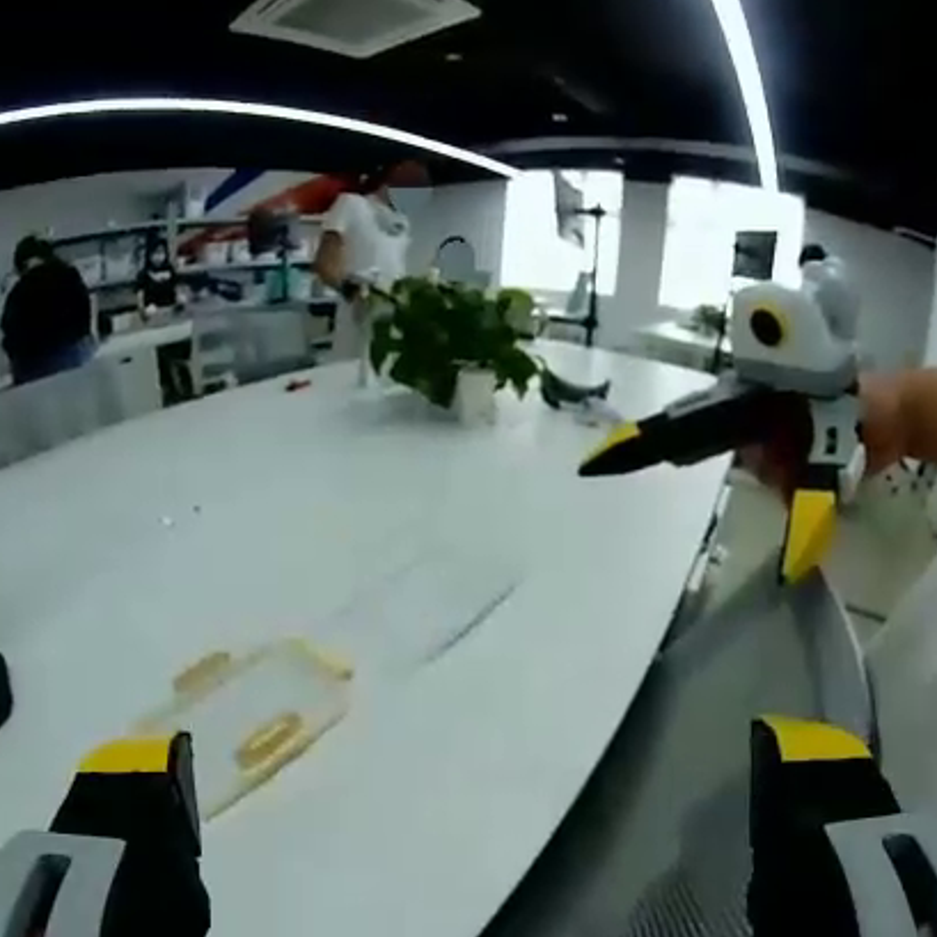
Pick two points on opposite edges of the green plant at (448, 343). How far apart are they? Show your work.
True span ≈ 30.2 cm
Opposite edges: (373, 334), (525, 353)
Span in the image = √((525 - 373)² + (353 - 334)²) = 153 px
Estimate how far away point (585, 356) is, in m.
1.818
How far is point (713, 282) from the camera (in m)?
4.551
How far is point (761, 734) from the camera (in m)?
0.092
